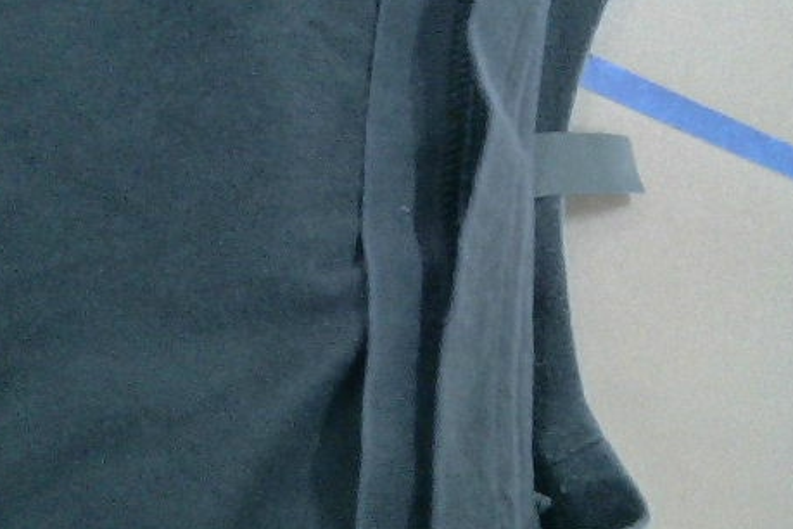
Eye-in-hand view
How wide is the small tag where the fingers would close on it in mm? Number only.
16
